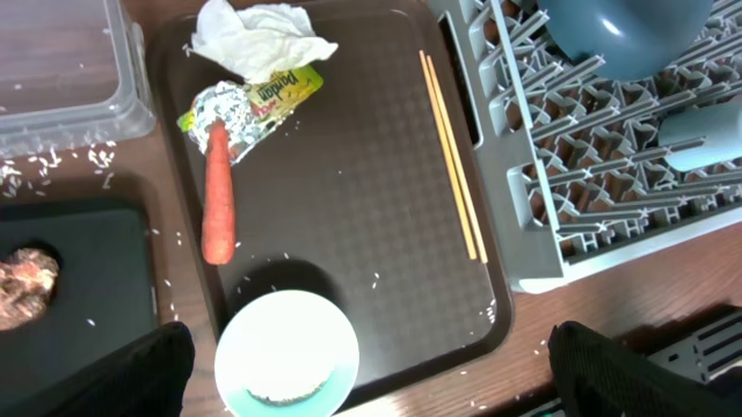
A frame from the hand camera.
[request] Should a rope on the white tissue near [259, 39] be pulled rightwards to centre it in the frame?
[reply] Yes
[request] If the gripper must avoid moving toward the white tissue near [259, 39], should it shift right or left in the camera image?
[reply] Right
